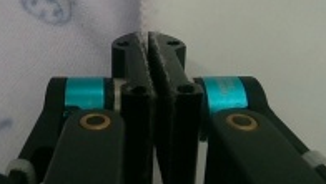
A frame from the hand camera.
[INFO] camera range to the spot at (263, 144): 6.8 cm
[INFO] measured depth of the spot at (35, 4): 12.9 cm
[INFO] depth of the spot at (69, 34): 12.3 cm
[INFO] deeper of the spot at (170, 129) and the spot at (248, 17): the spot at (248, 17)
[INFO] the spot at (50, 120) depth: 7.6 cm
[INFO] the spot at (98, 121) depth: 7.3 cm
